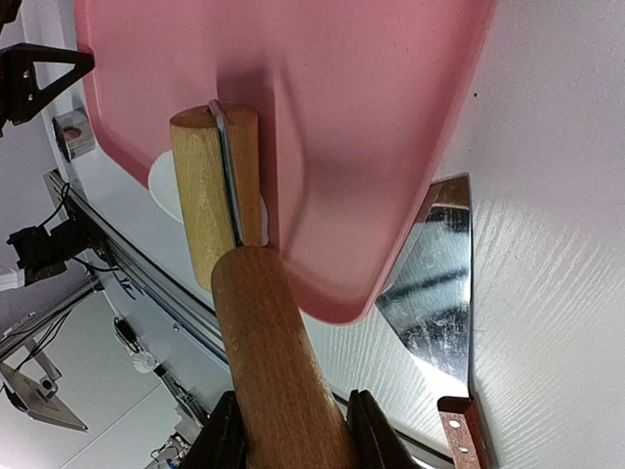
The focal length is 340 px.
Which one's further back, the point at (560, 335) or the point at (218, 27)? the point at (218, 27)
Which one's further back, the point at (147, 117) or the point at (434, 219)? the point at (147, 117)
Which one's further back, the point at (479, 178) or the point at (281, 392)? the point at (479, 178)
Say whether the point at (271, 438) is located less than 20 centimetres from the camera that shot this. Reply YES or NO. YES
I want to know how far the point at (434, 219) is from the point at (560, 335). 8 centimetres
